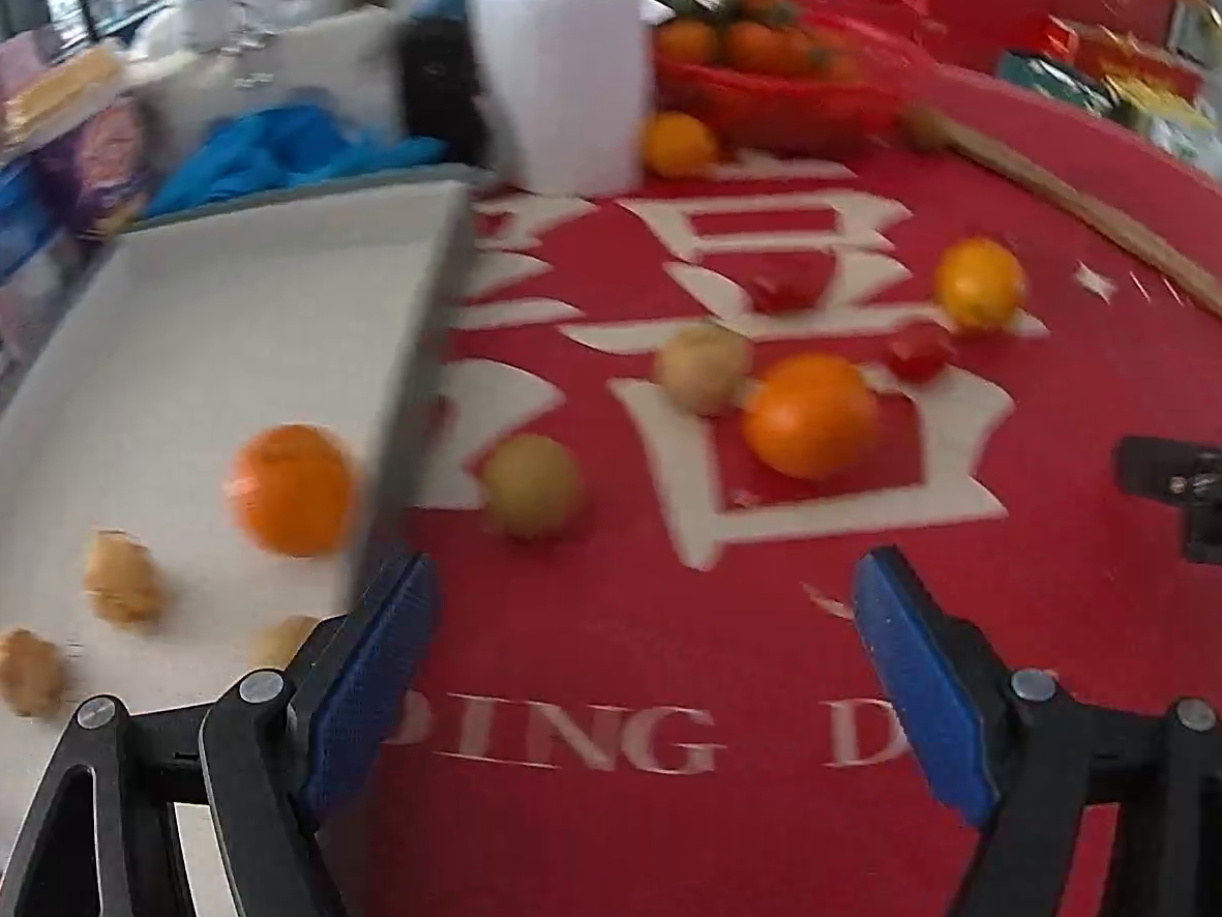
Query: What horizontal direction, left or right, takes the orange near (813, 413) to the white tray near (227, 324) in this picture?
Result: Left.
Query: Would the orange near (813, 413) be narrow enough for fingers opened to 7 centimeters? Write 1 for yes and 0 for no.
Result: 1
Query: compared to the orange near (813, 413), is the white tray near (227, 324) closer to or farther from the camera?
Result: Farther.
